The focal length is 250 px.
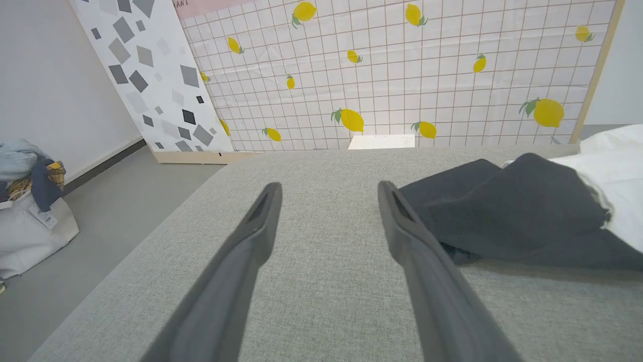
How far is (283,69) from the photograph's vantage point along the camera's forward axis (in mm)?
879

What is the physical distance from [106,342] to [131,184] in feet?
4.444

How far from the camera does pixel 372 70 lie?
796mm

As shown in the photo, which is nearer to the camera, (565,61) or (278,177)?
(278,177)

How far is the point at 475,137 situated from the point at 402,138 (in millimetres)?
240

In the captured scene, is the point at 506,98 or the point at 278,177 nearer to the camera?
the point at 278,177

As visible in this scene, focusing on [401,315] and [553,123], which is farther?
[553,123]

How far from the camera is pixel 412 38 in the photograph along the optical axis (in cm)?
71.4

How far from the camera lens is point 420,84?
77.8 centimetres

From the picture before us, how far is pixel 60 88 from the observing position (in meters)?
1.265

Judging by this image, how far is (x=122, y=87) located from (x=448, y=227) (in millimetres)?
1466

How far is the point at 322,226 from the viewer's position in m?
0.255

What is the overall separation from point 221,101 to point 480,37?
3.074ft

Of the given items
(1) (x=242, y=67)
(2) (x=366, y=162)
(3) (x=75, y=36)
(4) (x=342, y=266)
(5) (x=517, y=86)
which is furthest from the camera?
(3) (x=75, y=36)

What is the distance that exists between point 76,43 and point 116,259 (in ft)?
4.242

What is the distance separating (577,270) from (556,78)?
0.762m

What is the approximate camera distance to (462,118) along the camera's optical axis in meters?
0.798

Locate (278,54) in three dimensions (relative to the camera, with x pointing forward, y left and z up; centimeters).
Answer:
(85.5, 13.9, 40.9)

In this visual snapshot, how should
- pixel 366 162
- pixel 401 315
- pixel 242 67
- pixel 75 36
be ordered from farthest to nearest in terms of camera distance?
pixel 75 36 → pixel 242 67 → pixel 366 162 → pixel 401 315

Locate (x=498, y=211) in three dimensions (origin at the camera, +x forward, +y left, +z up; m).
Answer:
(0.192, -0.143, -0.031)

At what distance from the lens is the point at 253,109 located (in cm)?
101.5

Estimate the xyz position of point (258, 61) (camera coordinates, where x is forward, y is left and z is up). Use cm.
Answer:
(89.0, 21.8, 40.0)

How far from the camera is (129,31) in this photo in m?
0.962
